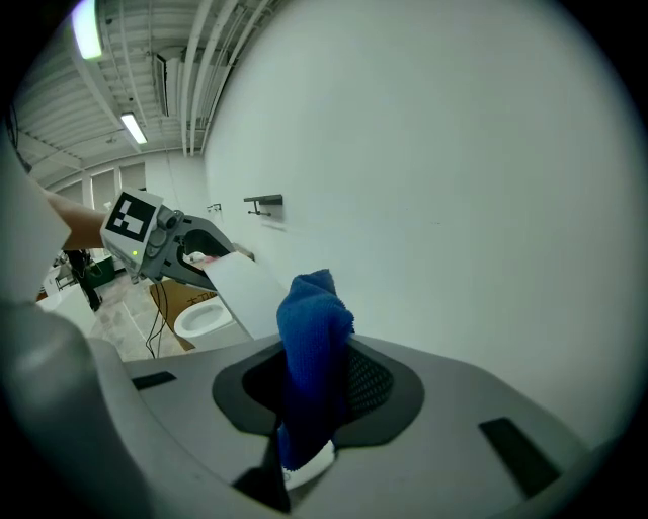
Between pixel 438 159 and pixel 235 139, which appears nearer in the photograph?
pixel 438 159

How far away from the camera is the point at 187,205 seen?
10.322 ft

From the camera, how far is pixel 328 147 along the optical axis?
1.415ft

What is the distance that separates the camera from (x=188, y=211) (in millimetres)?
3199

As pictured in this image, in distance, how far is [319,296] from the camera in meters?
0.091

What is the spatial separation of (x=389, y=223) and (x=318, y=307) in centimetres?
35.4

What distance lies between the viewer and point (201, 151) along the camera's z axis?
2.847 metres

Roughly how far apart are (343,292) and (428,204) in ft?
1.290

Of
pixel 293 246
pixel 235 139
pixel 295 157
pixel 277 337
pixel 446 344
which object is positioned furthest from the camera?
pixel 235 139

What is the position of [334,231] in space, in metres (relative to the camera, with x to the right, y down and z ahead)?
(0.041, -0.093, 0.513)

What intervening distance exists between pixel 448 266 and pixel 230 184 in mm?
1804

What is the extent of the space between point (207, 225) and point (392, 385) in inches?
11.28

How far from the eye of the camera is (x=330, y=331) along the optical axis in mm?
77

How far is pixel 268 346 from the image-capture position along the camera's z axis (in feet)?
0.247

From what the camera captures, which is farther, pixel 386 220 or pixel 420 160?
pixel 386 220

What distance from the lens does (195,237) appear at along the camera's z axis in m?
0.201

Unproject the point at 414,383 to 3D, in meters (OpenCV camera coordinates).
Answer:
(0.034, 0.047, 0.043)
